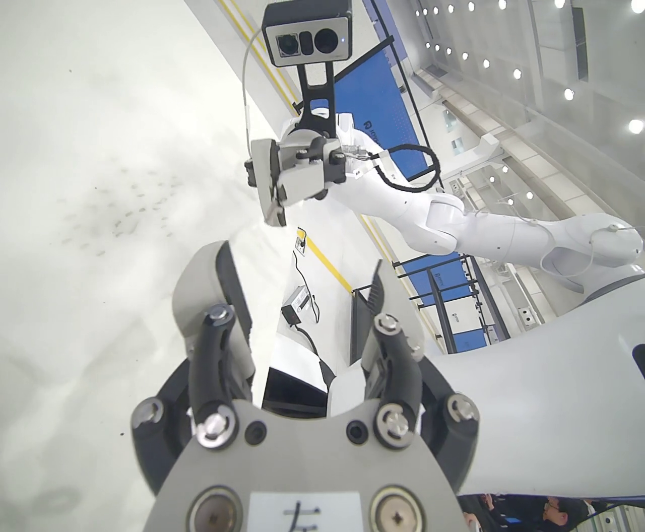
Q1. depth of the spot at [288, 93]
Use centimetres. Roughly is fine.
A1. Estimated at 258 centimetres.

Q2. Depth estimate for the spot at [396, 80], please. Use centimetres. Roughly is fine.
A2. Estimated at 233 centimetres.

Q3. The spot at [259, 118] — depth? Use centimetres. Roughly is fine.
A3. 52 centimetres from the camera.

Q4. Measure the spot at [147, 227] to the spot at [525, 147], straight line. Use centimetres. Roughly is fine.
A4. Approximately 699 centimetres.

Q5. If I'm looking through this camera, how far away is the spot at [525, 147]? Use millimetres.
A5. 4811 millimetres.

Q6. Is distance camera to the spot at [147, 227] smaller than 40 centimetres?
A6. yes

